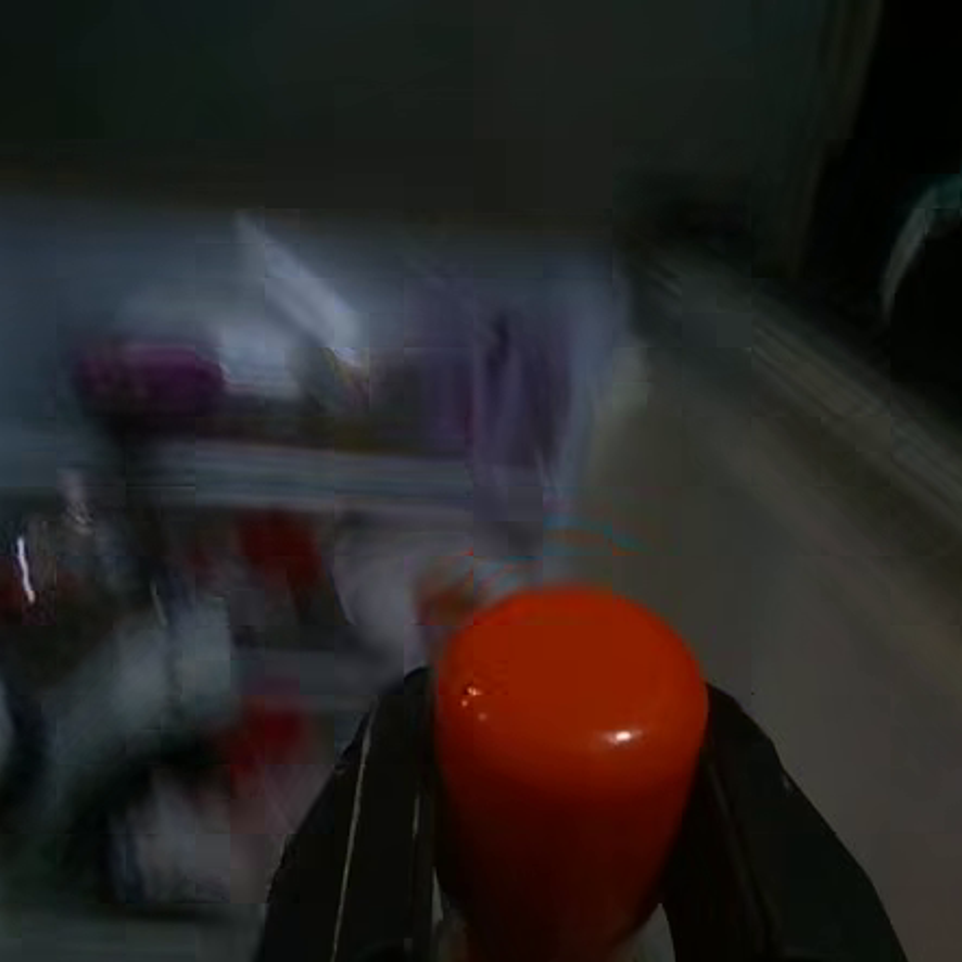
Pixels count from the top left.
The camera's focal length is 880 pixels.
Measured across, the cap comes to 21 millimeters.
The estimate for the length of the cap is 36 millimeters.
